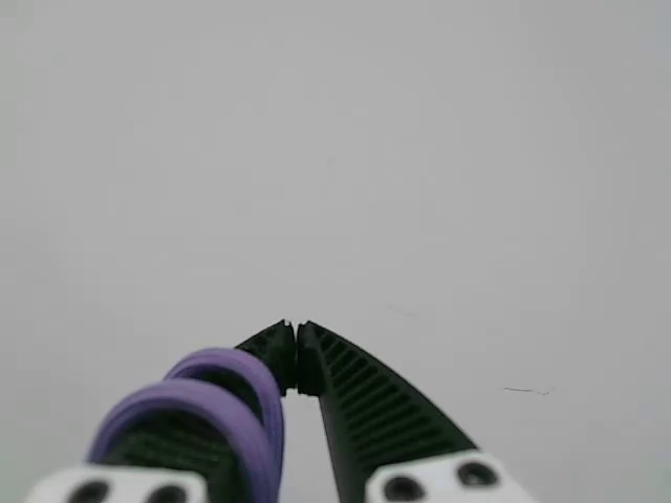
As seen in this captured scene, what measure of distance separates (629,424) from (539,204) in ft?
0.607

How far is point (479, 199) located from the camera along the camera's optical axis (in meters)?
0.385

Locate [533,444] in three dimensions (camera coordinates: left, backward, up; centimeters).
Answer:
(-15.8, -36.7, -15.2)

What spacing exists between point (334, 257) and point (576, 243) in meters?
0.194

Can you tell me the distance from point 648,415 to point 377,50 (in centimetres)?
36.2

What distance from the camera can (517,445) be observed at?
0.366 meters

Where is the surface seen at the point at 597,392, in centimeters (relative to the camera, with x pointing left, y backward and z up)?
(-20.9, -37.1, -11.3)

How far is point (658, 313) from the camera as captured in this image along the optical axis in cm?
37.7

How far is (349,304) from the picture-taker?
0.374 metres

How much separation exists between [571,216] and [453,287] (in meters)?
0.112

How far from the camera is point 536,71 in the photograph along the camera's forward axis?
1.289 feet

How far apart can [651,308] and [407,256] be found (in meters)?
0.198

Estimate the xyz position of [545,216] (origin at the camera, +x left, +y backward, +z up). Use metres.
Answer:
(-0.175, -0.384, 0.025)

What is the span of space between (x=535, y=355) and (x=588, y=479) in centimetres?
10.1

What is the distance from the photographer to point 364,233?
0.380 metres

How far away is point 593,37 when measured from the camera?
395mm

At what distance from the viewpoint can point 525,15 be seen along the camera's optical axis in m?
0.397

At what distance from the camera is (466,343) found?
14.71 inches
